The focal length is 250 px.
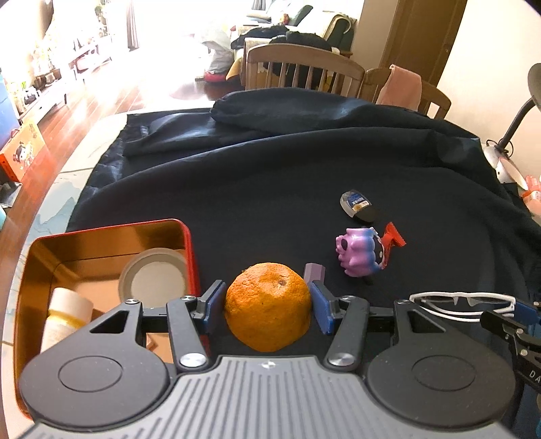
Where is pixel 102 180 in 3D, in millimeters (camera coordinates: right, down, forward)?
(-246, -68, 319)

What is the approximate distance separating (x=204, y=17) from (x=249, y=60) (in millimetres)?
3627

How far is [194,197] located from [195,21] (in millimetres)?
4220

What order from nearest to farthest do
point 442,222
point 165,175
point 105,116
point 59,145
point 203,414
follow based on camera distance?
point 203,414 → point 165,175 → point 442,222 → point 59,145 → point 105,116

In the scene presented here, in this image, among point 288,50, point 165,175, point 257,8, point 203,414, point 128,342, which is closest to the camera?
point 203,414

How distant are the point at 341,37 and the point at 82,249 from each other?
6.987ft

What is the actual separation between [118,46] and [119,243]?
4.589 meters

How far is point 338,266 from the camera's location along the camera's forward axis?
0.908 feet

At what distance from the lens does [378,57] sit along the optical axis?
5.370 ft

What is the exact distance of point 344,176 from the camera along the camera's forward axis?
0.356 meters

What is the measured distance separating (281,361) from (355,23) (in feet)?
7.266

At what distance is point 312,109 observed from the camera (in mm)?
412

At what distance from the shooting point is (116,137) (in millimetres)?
385

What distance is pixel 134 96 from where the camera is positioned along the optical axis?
80.67 inches

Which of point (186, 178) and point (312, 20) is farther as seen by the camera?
point (312, 20)

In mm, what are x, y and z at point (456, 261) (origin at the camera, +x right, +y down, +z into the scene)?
(278, 52, 294)

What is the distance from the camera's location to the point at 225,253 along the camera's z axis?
274mm

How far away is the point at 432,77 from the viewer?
1.795 meters

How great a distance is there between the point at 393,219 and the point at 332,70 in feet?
2.563

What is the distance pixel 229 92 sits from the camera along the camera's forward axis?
2.062m

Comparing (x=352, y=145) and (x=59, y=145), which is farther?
(x=59, y=145)

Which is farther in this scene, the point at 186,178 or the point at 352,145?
the point at 352,145

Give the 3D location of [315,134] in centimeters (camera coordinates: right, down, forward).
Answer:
(6.8, -12.8, 33.7)
